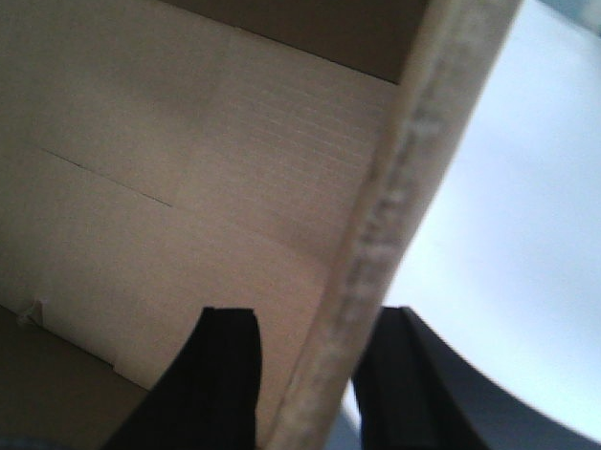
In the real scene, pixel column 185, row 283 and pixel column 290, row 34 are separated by 17.4 centimetres, point to point.
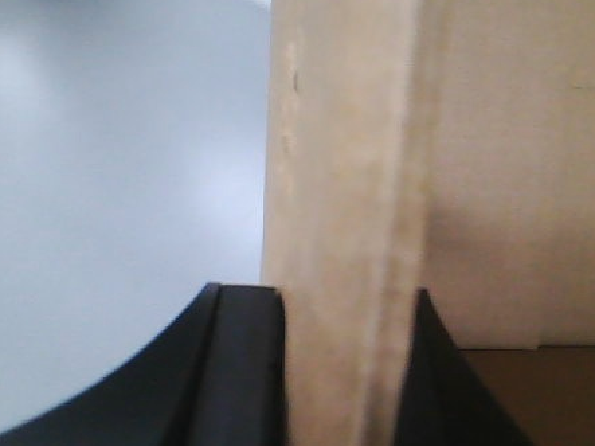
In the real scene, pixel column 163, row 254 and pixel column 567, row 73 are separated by 112.4 centimetres, point to point.
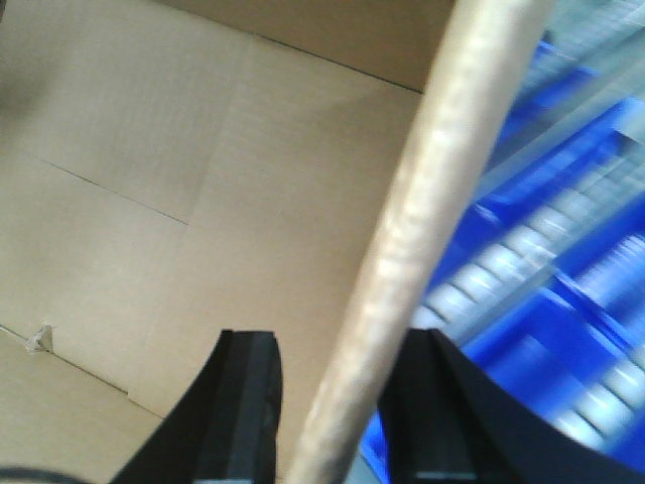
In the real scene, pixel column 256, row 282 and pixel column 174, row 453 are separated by 25.2 centimetres, point to point.
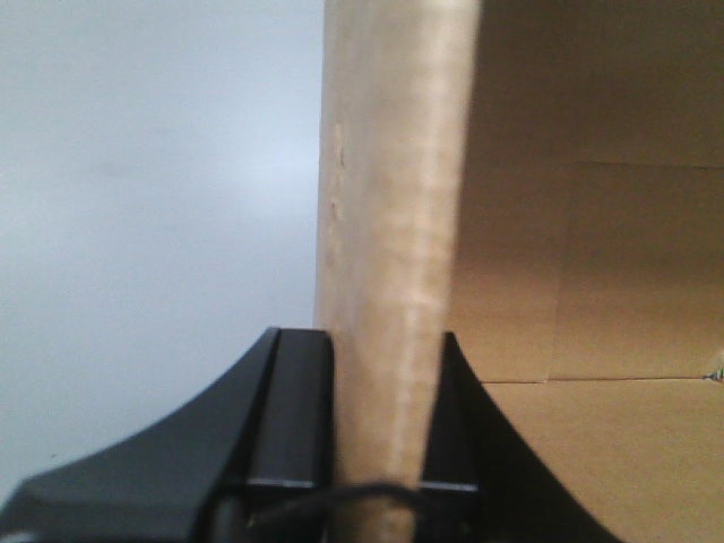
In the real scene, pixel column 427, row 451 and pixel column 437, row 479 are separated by 0.4 centimetres, point to point.
